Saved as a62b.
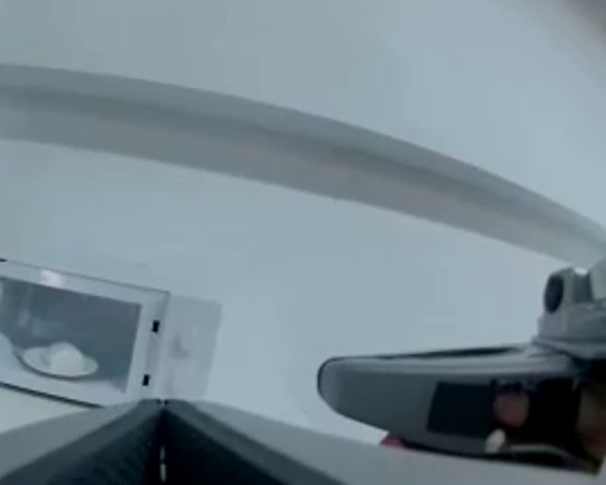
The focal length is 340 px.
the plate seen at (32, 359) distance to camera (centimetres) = 48
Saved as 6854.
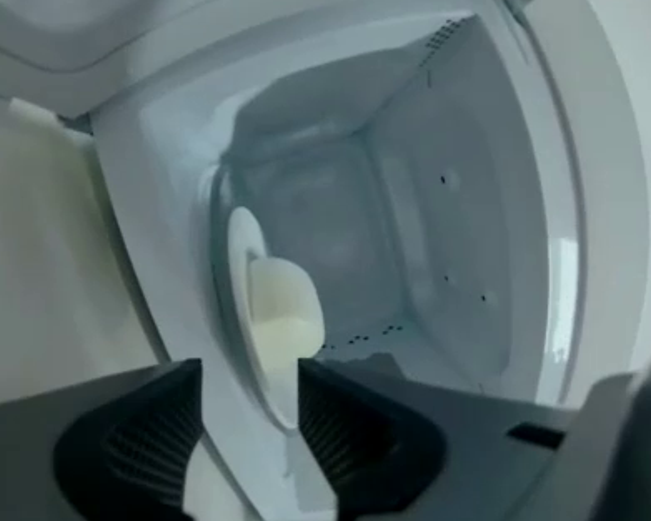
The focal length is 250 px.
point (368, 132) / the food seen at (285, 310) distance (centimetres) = 27
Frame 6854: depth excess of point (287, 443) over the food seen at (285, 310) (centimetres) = 5
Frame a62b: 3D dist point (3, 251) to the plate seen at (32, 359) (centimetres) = 37
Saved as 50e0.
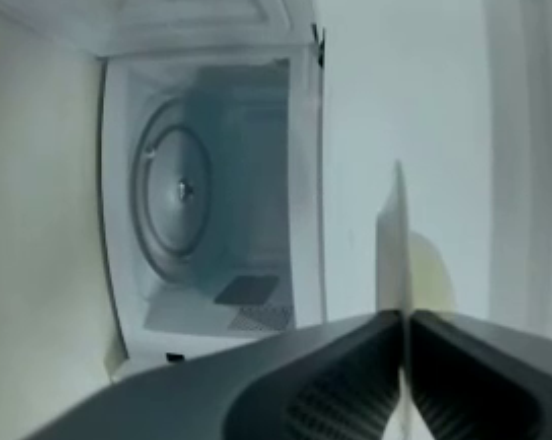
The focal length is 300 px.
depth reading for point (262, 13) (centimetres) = 21
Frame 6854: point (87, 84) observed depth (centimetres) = 5
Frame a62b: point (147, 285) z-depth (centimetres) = 79
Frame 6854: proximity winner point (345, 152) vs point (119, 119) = point (119, 119)
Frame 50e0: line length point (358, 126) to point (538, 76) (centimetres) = 41
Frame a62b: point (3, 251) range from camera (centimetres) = 64
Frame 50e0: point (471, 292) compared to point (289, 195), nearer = point (289, 195)
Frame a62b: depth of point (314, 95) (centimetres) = 85
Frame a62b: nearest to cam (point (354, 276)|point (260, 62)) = point (260, 62)
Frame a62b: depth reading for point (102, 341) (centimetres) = 70
